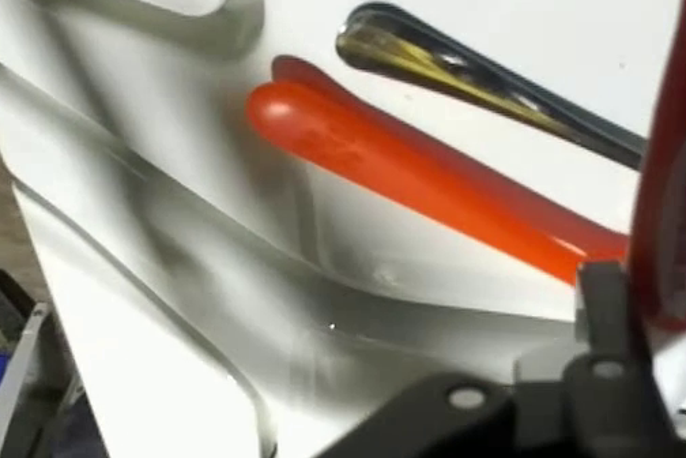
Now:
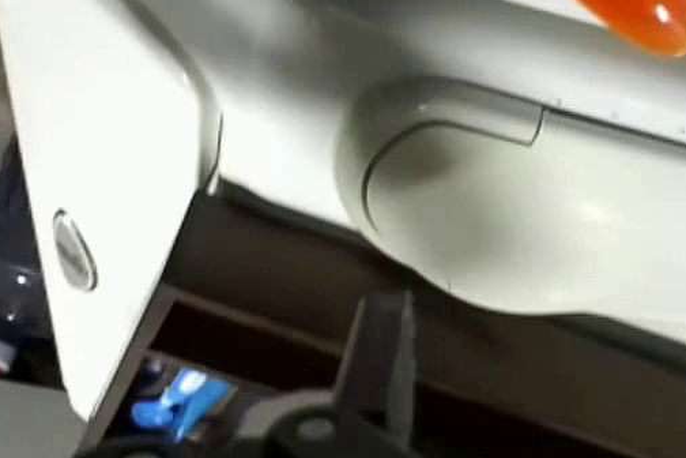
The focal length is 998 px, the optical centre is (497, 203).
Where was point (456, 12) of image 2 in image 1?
[486, 332]
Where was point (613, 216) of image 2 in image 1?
out of view
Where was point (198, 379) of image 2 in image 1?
out of view
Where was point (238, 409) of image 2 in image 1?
out of view
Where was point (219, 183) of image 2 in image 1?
out of view
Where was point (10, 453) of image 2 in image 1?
out of view
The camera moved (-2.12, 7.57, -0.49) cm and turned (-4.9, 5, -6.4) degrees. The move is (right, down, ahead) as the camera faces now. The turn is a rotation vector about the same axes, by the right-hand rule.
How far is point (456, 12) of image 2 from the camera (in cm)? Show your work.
Match in image 1: (486, 332)
Lens distortion: small
Without the rotation = (486, 332) rotated by (4.9, -5, 6.4) degrees = (390, 240)
Disparity in y = 240 − 12 = 228 px
Pixels from centre = 240 − 203 = 37 px
Depth = (focal length × move down − pixels from centre × move ahead) / disparity = (998 × 7.57 − 37 × (-0.49)) / 228 = (7554.86 − (-18.13)) / 228 = 7572.99 / 228 = 33.2 cm
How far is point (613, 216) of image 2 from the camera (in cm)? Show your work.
Match in image 1: out of view, so can't triangulate
Depth ≈ 39.7 cm
